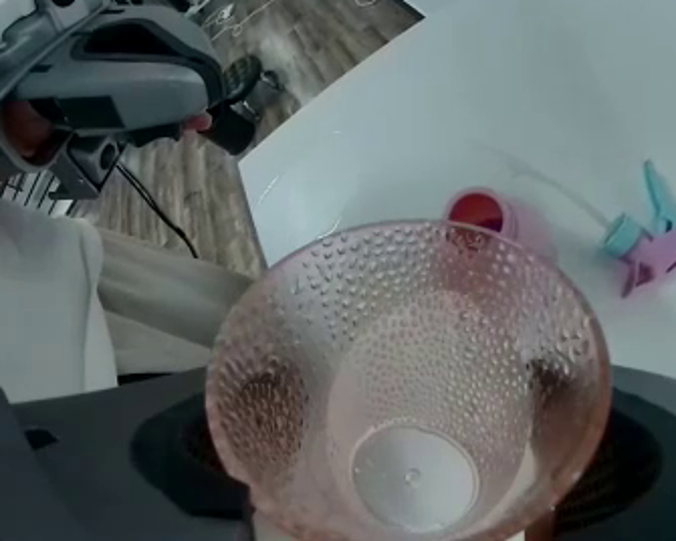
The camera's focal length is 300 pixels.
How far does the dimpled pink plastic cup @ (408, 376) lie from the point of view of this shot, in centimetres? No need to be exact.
Roughly 10 cm
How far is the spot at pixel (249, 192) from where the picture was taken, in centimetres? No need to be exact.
Roughly 40 cm
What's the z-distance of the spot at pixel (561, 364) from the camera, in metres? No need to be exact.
Roughly 0.07 m
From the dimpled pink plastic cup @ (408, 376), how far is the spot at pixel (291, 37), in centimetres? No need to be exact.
Roughly 240 cm
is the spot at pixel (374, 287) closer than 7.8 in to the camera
Yes
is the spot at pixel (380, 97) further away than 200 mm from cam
Yes
